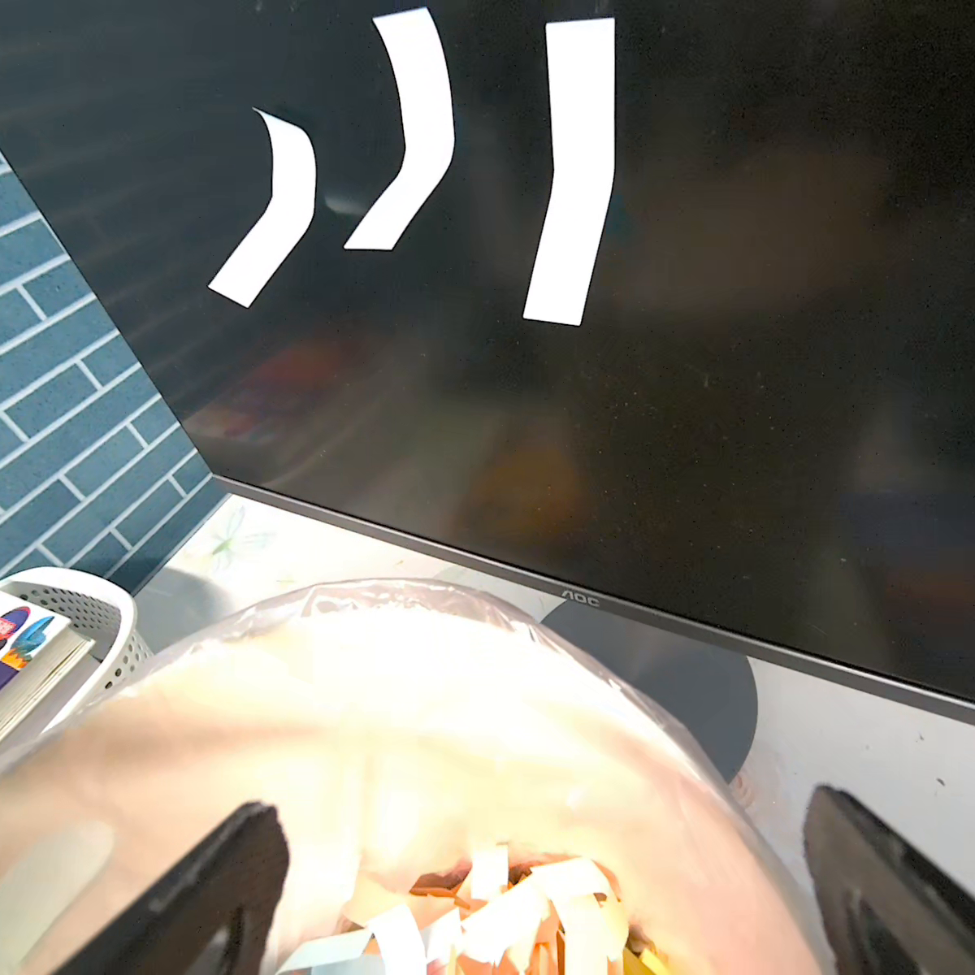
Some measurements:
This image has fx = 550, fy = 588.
Prompt: Sideways adjustment for the black monitor (cm)? Reply in plain English.
Response: The lateral move that lines the hand up with the black monitor is 8.3 cm to the right.

Prompt: how far in front of the tool tip is the black monitor, along the approach
[cm] Reply in plain English.
Response: The fingertips would come level with the black monitor after a forward move of 12.0 cm.

Prompt: Is it an upward or downward move in the gripper's image to point at the black monitor? Reply in plain English.
Response: Seen from the hand camera, aiming at the black monitor calls for a shift up.

